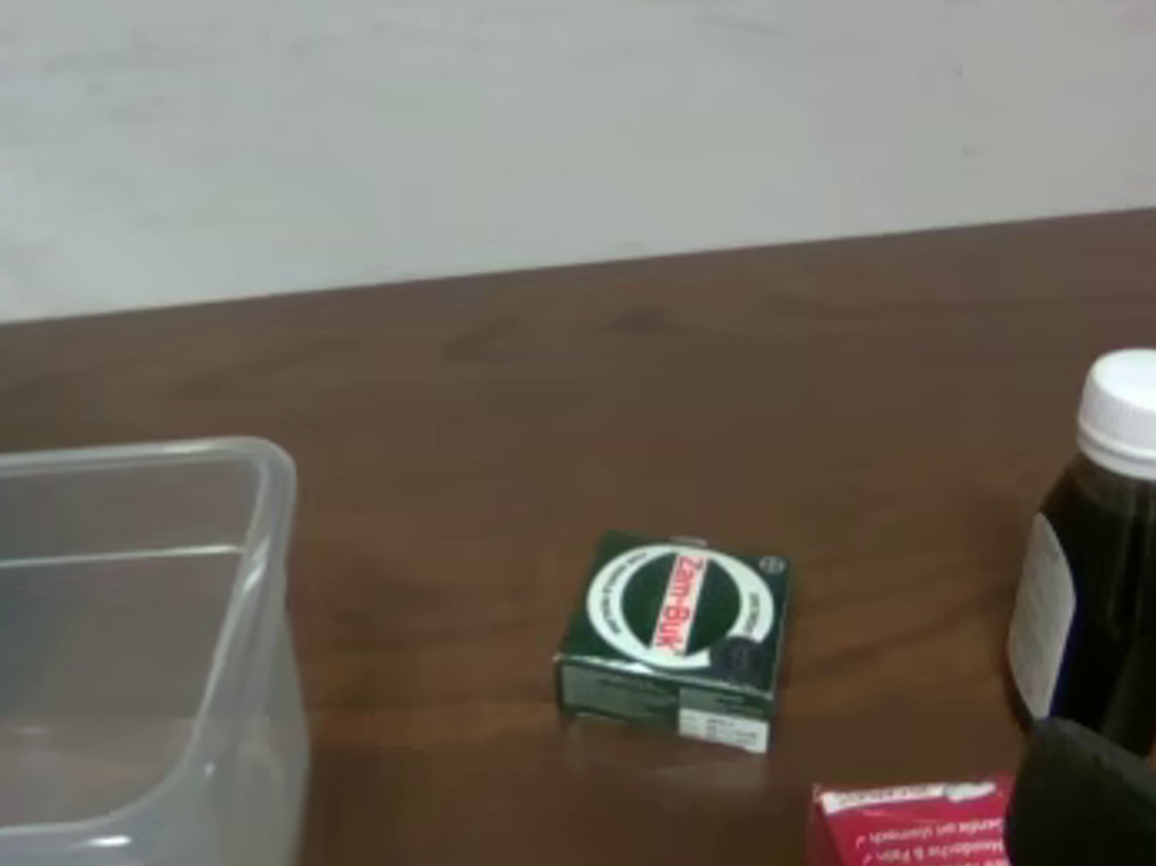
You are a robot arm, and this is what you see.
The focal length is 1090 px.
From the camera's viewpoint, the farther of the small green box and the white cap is the small green box.
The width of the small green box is 6.0 cm.
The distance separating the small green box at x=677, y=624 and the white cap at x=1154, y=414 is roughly 13.7 cm.
